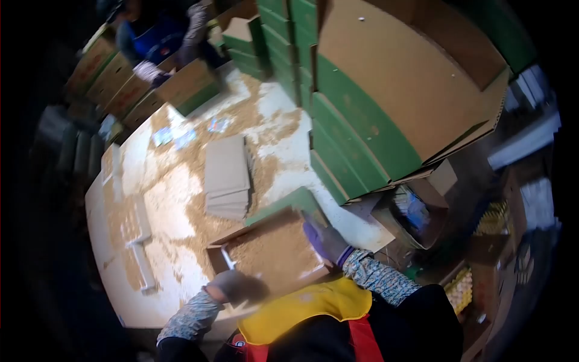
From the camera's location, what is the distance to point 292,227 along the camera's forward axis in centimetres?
49.5

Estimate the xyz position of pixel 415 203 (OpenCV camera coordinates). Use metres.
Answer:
(0.489, 0.101, 0.557)

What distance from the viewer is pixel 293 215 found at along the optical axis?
1.662ft

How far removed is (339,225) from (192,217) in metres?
0.61

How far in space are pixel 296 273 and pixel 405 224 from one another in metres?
0.46

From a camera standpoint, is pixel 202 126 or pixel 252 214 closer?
pixel 252 214

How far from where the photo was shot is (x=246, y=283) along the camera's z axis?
1.503 feet

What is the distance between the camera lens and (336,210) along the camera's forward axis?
65.3 cm

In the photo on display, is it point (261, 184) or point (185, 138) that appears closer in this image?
point (261, 184)

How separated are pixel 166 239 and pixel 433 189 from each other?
45.13 inches

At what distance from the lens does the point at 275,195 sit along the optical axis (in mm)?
703

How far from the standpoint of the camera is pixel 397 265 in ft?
3.80

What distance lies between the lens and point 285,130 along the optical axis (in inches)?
30.02

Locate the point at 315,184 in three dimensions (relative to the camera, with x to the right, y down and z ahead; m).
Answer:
(0.116, 0.032, 0.683)

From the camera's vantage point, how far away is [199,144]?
79.8 centimetres

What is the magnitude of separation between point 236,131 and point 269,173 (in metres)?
0.25

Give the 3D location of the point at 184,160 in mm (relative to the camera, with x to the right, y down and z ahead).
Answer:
(-474, -75, 796)

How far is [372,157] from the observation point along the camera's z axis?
0.24 meters

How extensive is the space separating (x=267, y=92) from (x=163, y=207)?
0.76m

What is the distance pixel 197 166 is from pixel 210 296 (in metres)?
0.60
